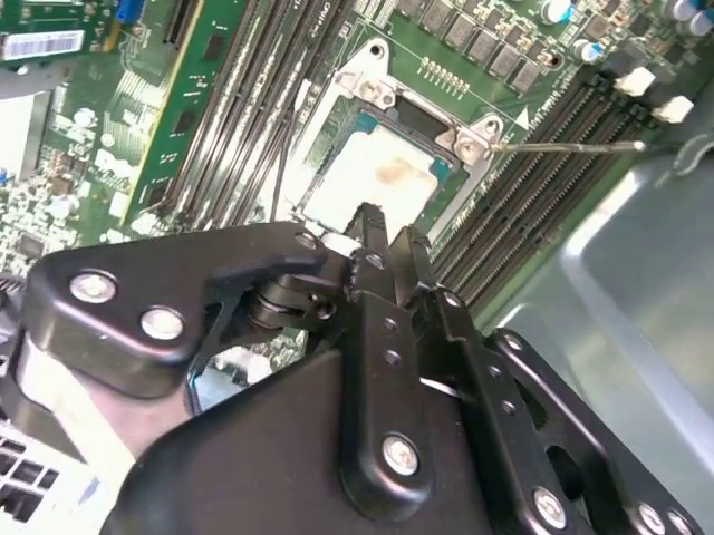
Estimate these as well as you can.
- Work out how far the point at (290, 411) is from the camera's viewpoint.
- ~67 mm.
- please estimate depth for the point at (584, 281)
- ~188 mm.
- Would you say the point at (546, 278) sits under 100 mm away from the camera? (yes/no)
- No.
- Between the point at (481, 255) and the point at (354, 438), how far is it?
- ~162 mm.
